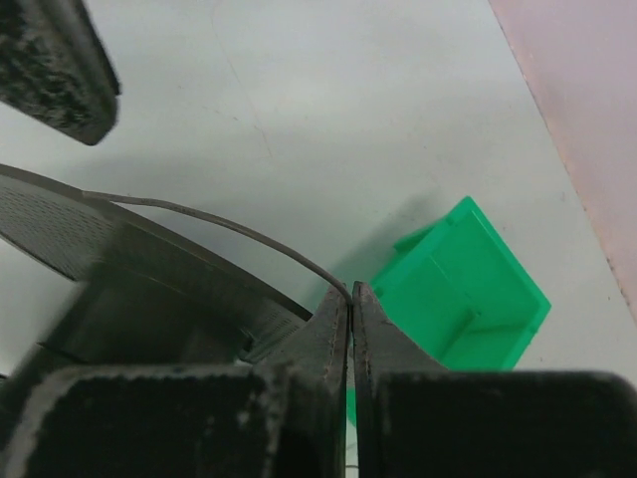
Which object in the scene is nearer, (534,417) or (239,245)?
(534,417)

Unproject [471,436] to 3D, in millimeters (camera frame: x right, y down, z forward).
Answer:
(11, 14, 30)

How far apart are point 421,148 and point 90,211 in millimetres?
364

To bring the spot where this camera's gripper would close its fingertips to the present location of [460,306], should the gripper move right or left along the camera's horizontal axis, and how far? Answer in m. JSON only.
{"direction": "right", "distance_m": 0.125}

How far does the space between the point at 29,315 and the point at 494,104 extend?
1.661ft

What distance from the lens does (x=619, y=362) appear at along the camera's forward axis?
18.72 inches

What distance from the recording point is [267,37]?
401 mm

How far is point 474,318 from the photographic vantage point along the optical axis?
401mm

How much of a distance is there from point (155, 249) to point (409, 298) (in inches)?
11.04

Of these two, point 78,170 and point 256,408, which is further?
point 78,170

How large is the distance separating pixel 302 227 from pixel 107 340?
0.723 feet

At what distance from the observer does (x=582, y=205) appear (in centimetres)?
53.1

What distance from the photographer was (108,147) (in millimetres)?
319

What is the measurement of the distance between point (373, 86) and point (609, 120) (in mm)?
310

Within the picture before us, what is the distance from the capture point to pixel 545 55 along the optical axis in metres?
0.55

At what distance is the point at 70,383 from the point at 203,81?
365 mm

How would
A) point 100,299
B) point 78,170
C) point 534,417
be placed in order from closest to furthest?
1. point 534,417
2. point 100,299
3. point 78,170

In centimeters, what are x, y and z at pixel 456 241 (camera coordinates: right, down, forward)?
(12.1, 0.2, 36.6)

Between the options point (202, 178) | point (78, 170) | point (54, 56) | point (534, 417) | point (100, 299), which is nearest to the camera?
point (534, 417)

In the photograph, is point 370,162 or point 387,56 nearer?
point 370,162

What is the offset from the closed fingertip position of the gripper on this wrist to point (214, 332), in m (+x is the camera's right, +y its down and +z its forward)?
(-0.052, 0.019, 0.023)

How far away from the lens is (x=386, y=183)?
40.9cm

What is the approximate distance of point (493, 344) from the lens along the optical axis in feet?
1.12

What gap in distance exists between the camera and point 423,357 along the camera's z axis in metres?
0.08

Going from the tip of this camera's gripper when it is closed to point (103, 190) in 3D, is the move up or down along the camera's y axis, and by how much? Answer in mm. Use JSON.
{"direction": "up", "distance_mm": 51}

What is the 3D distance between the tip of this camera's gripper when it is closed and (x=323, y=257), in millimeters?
212

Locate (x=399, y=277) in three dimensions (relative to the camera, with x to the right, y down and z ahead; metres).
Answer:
(0.056, 0.026, 0.292)
